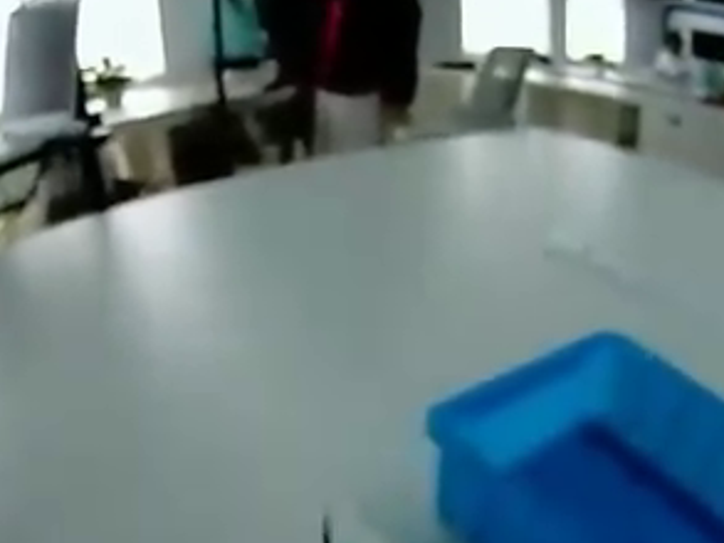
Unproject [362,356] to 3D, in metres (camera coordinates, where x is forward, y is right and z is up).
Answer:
(0.323, 0.000, -0.053)

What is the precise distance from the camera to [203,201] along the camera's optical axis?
64.3 centimetres

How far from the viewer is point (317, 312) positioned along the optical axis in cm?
37.5

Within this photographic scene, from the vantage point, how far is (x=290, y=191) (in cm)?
65.4

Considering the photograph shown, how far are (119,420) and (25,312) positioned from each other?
0.692ft

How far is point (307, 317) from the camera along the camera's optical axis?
369 millimetres

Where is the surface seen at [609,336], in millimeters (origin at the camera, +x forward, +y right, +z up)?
(239, 123, -30)

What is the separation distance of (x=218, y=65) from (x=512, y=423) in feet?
5.57

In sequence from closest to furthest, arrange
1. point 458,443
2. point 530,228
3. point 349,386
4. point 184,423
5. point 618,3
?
point 458,443 < point 184,423 < point 349,386 < point 530,228 < point 618,3

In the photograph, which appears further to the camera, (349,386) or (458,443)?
(349,386)

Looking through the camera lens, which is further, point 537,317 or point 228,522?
point 537,317

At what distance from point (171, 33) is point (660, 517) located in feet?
15.07

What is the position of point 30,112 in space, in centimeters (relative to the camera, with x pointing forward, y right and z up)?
(70.1, -52.6, 27.5)

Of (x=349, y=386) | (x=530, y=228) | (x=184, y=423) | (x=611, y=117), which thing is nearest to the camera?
(x=184, y=423)

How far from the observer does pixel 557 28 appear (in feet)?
15.81

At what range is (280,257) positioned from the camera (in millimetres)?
466

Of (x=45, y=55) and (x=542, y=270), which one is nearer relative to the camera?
(x=542, y=270)

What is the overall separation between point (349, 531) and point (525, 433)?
92 millimetres

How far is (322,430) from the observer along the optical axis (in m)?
0.26

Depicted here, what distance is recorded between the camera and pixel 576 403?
0.789 ft

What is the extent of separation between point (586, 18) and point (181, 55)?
4.08 m

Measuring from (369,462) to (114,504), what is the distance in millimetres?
126

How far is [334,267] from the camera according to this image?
1.449ft
